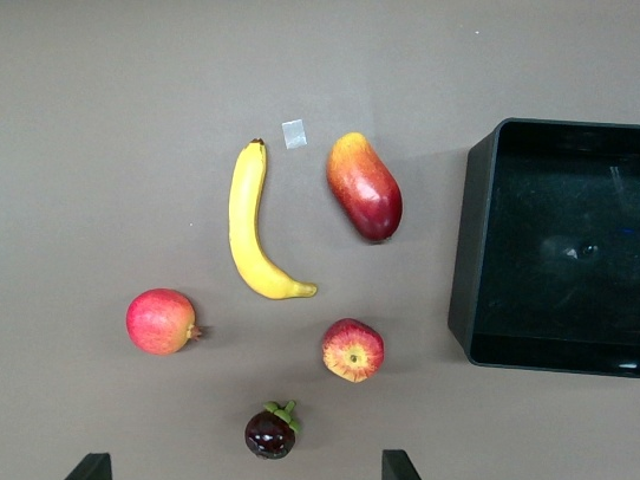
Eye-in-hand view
Q: If the photo were a map with north at the top, would the round red-orange fruit at x=162, y=322 be north of the red-and-yellow mango?
A: No
Q: Which way, right or left, would the round red-orange fruit at x=162, y=322 travel in the picture if someone kicked it straight at the dark purple mangosteen?
A: Right
Q: From the camera's view, which side of the round red-orange fruit at x=162, y=322 should you push, right or left, to slide it toward the dark purple mangosteen?
A: Left
Q: Which direction, right or left, should a viewer glance to move from the yellow banana over to the red-and-yellow mango in this picture?
A: Right
